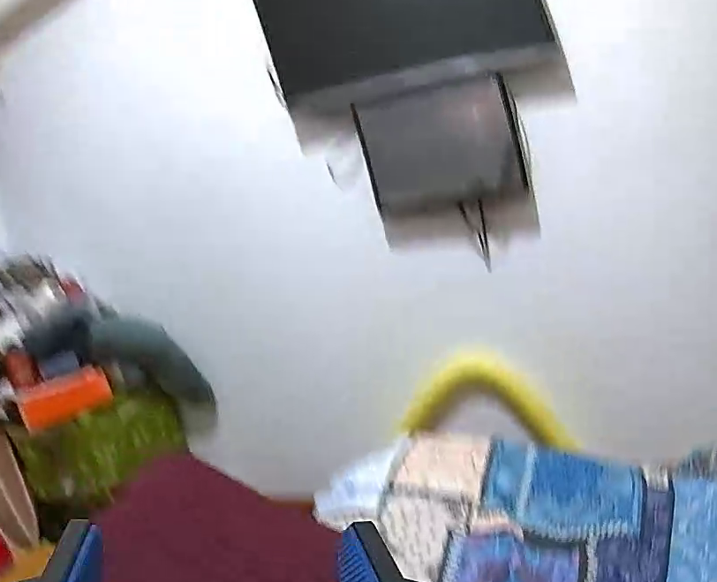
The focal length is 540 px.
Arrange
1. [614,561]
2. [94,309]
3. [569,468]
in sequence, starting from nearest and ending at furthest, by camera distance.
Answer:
[614,561] < [569,468] < [94,309]

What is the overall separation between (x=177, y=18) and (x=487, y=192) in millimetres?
1047

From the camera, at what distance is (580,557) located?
0.564 metres

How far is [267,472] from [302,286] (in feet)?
2.182

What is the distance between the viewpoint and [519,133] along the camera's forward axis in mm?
1311

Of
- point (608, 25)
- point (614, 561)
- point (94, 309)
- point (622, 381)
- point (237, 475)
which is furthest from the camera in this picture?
point (237, 475)

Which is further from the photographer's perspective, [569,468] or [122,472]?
[122,472]

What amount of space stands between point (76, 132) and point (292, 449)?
1.336 metres

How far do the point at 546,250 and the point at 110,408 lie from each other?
51.81 inches

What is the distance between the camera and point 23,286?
1715mm

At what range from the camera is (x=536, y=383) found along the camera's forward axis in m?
1.443

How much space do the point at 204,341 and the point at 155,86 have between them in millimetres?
852

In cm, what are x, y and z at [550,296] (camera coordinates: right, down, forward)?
(51.2, -0.5, 138.8)

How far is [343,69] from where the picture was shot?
4.431 feet

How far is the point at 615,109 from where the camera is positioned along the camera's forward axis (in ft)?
4.058

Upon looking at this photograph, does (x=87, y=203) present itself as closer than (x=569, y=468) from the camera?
No

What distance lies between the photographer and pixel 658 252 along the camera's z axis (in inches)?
50.28

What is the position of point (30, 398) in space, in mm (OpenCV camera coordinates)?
(-914, 282, 1306)

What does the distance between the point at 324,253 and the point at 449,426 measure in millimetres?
602

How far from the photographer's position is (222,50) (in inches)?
58.53

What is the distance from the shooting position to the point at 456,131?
1.304 m

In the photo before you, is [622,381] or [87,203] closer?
[622,381]

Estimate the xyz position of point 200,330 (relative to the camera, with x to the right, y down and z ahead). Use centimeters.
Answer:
(-51.1, 12.5, 170.9)
